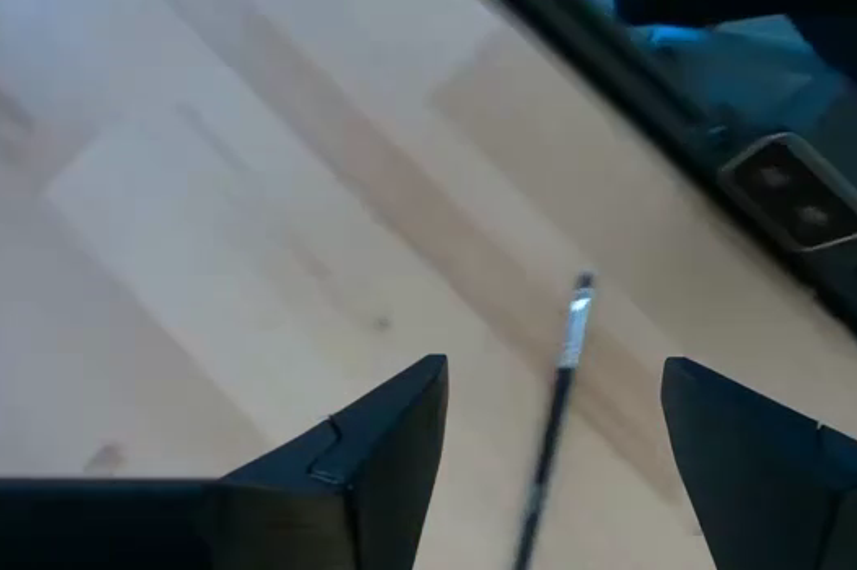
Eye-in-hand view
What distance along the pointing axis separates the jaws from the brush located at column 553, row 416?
77mm.
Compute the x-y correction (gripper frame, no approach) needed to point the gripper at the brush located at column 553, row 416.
Right 8mm, then down 60mm.
